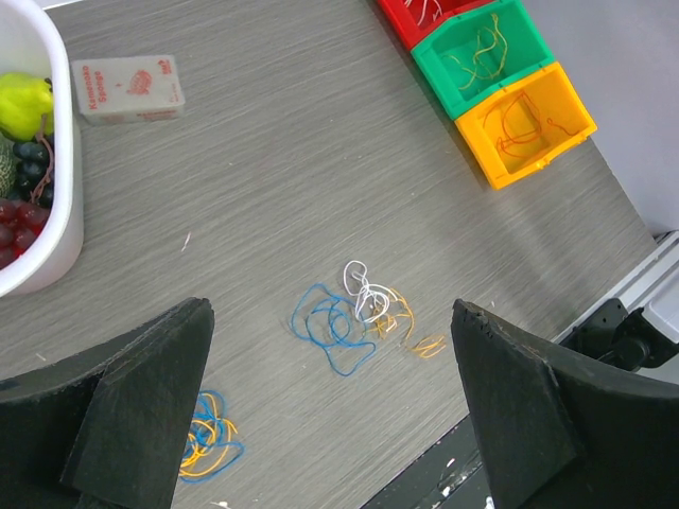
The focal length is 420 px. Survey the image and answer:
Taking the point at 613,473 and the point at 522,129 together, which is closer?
the point at 613,473

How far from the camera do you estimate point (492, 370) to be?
0.363ft

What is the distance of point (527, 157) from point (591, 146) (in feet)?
0.506

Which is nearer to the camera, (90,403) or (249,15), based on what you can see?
(90,403)

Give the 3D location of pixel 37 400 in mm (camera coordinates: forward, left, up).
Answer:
(62, 46, -22)

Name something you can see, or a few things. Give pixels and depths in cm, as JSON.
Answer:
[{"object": "grey table", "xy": [319, 159], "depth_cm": 55.9}]

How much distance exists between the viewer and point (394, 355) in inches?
21.04

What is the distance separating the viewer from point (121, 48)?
0.511 metres

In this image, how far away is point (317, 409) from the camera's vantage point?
493mm

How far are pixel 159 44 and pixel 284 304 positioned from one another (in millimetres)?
369

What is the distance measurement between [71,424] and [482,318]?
10.1 centimetres

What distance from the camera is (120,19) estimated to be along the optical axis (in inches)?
20.39

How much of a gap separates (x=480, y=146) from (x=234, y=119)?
1.124ft

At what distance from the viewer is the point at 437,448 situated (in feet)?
1.727

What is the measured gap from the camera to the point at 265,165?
1.756ft

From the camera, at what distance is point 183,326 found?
0.394 ft

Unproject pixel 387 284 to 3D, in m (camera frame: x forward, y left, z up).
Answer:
(0.552, -0.062, -0.037)

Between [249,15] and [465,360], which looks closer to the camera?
[465,360]
